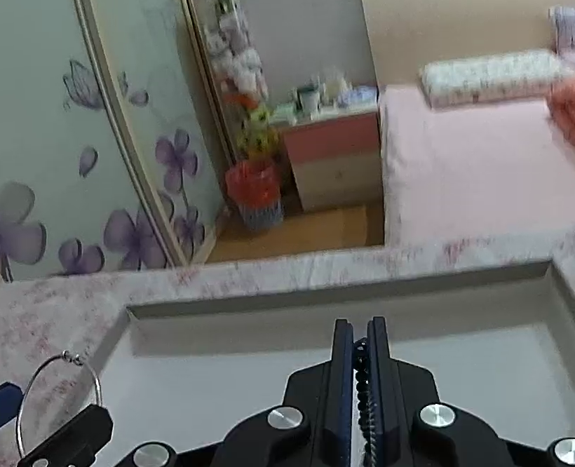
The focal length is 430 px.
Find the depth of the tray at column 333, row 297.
29.4 cm.
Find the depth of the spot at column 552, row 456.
5.7 cm.
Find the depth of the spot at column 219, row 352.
31.1 cm.
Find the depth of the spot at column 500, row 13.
169.2 cm.
